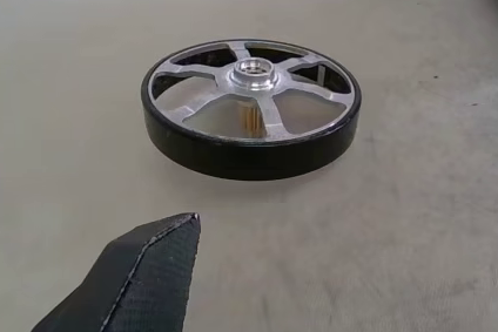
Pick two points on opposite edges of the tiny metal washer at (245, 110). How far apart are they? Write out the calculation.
Actual span ≈ 7.4 cm
Endpoints: (143, 110), (358, 110)
Apparent span = 358 - 143 = 215 px
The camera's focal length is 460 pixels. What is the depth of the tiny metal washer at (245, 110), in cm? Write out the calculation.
Depth = focal length · actual span / apparent span = 460 · 7.4 / 215 = 15.8 cm
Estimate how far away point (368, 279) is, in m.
0.144
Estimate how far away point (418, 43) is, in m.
0.215
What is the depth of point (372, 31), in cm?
22.6
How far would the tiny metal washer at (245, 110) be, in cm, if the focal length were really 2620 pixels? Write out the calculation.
Depth = focal length · actual span / apparent span = 2620 · 7.4 / 215 = 90.2 cm
